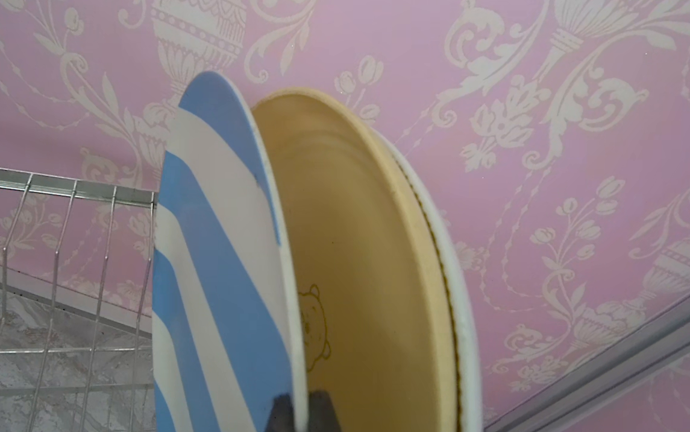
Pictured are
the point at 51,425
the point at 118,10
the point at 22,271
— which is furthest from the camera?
the point at 22,271

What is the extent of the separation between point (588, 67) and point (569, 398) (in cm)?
44.3

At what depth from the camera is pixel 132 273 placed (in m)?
0.508

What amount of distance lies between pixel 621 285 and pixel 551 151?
0.677ft

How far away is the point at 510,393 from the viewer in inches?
25.86

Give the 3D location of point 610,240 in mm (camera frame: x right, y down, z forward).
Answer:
(276, 22, 471)

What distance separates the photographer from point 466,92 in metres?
0.367

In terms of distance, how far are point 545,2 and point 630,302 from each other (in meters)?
0.366

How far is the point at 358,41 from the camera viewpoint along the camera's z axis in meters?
0.338

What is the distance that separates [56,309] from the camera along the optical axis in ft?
1.616

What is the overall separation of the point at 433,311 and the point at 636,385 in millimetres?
597

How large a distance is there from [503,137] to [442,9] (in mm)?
129

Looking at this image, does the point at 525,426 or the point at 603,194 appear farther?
the point at 525,426

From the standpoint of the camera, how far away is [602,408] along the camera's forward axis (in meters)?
0.605

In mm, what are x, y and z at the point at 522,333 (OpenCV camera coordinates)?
(224, 139, 570)

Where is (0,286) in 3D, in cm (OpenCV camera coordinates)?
(-44.5, 8.6, 47.9)

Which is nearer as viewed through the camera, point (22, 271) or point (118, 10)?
point (118, 10)

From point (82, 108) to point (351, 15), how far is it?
0.277 metres

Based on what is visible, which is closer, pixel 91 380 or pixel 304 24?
pixel 304 24

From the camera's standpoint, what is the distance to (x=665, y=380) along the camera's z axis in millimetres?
548

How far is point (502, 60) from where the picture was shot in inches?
13.81

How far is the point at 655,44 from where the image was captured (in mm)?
345

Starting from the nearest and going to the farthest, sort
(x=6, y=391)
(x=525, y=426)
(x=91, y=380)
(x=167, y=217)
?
(x=167, y=217) → (x=6, y=391) → (x=91, y=380) → (x=525, y=426)
